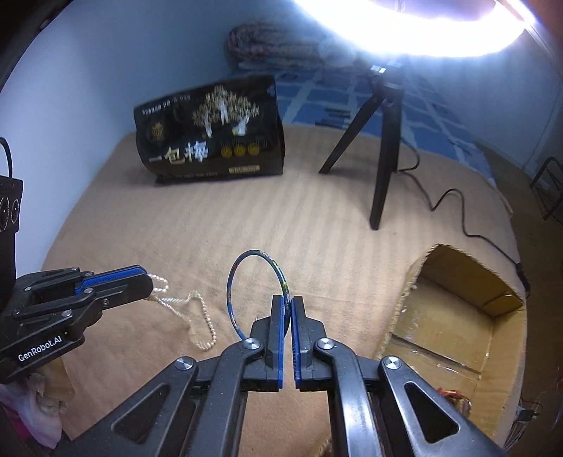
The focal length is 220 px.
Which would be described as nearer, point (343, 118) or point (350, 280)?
point (350, 280)

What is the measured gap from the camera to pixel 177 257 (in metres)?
0.26

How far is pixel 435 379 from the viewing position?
0.501ft

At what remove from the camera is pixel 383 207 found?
0.829 feet

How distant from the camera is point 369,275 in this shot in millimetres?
231

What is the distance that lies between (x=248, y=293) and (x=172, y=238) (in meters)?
0.14

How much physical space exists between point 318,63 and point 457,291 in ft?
3.20

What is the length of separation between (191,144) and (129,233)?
175mm

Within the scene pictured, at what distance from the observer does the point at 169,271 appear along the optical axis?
0.821 feet

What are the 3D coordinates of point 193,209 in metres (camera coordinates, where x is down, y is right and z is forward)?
(-0.052, -0.134, 0.301)

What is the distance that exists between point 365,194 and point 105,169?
0.62 m

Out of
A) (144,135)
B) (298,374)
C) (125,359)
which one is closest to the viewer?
(298,374)

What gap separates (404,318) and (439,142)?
463 millimetres

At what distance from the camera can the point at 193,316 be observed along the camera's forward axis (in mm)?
220

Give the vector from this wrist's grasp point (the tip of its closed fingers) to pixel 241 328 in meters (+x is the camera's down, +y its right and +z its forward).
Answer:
(0.051, -0.045, 0.082)

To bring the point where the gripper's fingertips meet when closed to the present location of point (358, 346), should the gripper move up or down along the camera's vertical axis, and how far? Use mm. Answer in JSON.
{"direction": "down", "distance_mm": 67}

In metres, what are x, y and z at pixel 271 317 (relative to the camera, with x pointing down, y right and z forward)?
(0.035, -0.005, 0.098)

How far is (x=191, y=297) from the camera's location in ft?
0.76

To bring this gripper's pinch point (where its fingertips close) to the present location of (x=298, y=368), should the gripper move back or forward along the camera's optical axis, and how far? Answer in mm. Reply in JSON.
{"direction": "back", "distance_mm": 58}

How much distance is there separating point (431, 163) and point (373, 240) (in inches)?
9.59

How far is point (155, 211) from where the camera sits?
1.010 feet

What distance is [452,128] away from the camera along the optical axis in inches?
17.63

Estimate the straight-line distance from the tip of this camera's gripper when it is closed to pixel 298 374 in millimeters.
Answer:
62

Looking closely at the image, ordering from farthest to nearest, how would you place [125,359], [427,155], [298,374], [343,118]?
[343,118] → [427,155] → [125,359] → [298,374]

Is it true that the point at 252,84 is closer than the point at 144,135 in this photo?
Yes

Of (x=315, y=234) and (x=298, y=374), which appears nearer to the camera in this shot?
(x=298, y=374)

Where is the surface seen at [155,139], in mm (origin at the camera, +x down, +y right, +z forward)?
(-167, -203, 269)
